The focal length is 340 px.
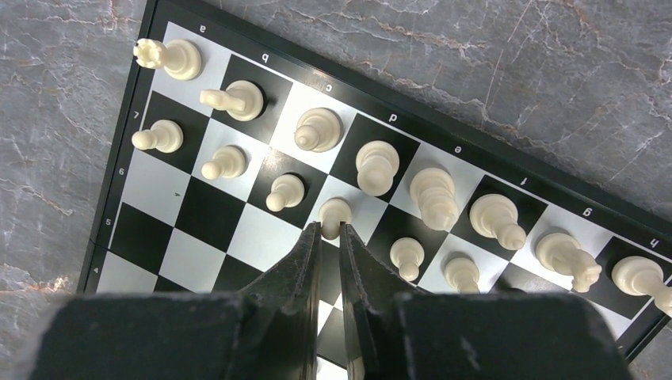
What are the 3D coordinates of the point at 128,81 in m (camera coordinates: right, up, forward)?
(-0.101, 0.054, 0.166)

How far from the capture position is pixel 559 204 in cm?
15.0

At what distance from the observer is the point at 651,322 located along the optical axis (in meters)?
0.158

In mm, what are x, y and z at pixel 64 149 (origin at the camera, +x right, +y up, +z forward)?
(-159, 24, 199)

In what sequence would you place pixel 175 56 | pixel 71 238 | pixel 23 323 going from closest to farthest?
pixel 175 56 < pixel 71 238 < pixel 23 323

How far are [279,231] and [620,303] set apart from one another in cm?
16.6

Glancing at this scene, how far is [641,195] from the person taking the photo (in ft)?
0.526

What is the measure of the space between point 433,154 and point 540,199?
0.051 meters

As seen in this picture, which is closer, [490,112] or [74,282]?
[490,112]

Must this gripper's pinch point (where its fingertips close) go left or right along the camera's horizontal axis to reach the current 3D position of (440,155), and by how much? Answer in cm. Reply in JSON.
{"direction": "right", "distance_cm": 4.9}

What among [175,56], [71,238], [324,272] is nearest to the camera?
[175,56]

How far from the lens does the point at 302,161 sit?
0.163 metres

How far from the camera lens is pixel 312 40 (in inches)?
6.45

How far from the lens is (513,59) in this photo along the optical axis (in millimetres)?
154

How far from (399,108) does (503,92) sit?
0.052 meters

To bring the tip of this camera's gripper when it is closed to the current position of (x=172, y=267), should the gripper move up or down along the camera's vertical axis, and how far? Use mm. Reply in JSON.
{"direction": "down", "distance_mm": 25}

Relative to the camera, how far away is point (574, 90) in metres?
0.153

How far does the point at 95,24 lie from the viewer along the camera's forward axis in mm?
177

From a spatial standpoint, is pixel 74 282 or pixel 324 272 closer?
pixel 324 272

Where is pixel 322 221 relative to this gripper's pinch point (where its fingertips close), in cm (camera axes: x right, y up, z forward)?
(-0.3, 0.3, 1.2)

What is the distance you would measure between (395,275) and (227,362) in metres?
0.063

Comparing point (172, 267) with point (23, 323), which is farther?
point (23, 323)

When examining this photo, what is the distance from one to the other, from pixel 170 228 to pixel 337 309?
9.9cm

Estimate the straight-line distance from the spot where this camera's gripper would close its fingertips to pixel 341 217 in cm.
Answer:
1.3

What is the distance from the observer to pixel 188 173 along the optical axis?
17.3cm

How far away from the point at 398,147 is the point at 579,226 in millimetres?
88

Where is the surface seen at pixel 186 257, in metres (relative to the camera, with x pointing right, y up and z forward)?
(-0.081, -0.037, 0.185)
